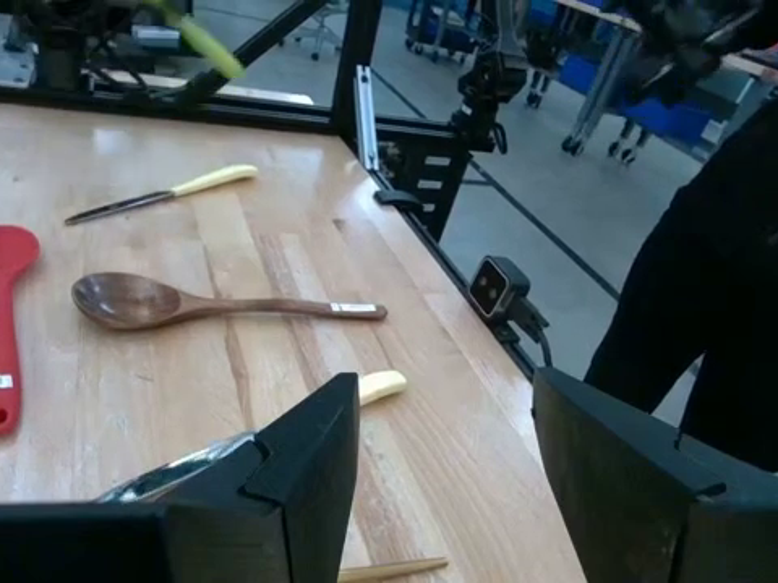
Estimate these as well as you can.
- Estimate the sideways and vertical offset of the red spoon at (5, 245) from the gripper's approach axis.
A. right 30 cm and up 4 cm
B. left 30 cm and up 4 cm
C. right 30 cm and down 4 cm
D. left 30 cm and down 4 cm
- D. left 30 cm and down 4 cm
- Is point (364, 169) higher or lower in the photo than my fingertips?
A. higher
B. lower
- A. higher
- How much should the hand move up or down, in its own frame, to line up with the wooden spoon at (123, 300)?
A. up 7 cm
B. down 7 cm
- B. down 7 cm
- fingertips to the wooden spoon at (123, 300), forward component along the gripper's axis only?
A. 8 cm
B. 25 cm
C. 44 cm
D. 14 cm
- B. 25 cm
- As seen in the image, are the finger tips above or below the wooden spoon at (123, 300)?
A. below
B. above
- A. below
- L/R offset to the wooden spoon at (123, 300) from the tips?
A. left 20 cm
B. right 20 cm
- A. left 20 cm
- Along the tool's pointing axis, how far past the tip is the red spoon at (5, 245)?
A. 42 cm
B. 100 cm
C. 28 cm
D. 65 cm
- C. 28 cm
